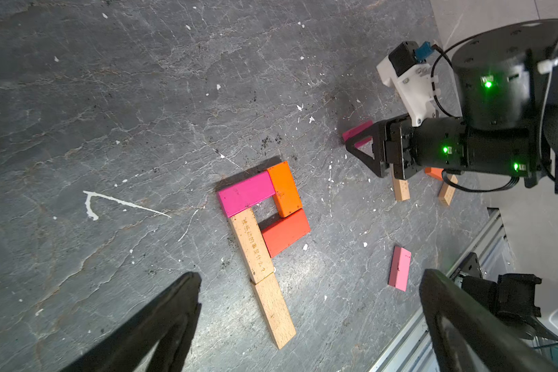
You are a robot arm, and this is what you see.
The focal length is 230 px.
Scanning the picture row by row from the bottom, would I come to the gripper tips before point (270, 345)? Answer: No.
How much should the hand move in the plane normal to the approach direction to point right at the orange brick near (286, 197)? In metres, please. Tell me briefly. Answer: Go 0.031 m to the left and 0.081 m down.
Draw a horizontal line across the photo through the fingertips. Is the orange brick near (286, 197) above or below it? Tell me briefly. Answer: In the photo, the orange brick near (286, 197) is above the fingertips.
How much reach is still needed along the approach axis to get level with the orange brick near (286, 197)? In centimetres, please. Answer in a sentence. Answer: The axial distance from the jaws to the orange brick near (286, 197) is 17.1 cm.
